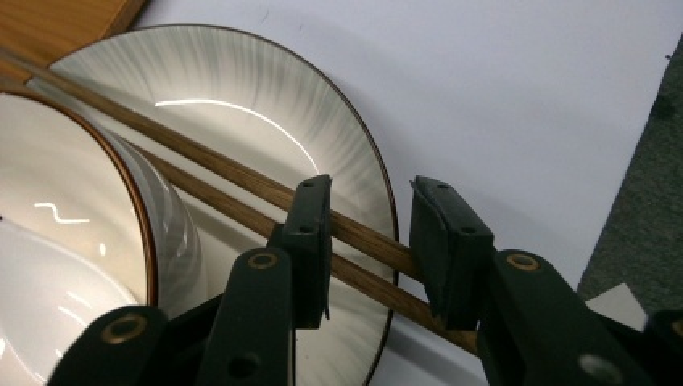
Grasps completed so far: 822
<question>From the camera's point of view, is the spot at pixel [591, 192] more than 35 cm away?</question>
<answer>no</answer>
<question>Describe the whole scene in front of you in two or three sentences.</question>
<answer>My dark gripper jaws are positioned around a pair of brown wooden sticks that look like chopsticks, lying across a pale plate with grey streaks and a dark rim. A brown-rimmed bowl with a white object inside sits on the left. The plate rests mostly on a white surface, with a wooden surface at the top left and a dark grey area on the right.</answer>
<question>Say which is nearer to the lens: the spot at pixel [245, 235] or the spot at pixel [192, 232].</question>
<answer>the spot at pixel [192, 232]</answer>
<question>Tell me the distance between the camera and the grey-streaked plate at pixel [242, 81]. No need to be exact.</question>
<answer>15 cm</answer>
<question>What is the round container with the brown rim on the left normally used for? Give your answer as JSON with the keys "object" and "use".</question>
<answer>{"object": "bowl", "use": "holding food or liquid such as soup"}</answer>
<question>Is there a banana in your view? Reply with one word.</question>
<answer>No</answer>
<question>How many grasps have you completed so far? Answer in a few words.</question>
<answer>822 grasps</answer>
